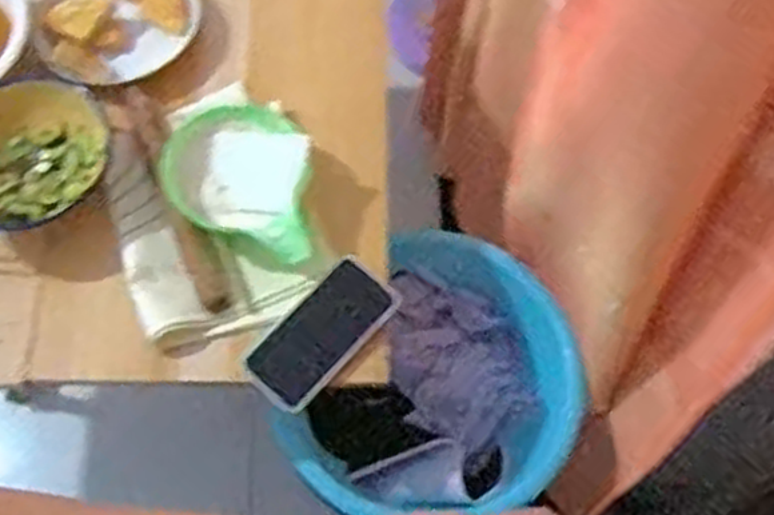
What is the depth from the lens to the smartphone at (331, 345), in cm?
91.0
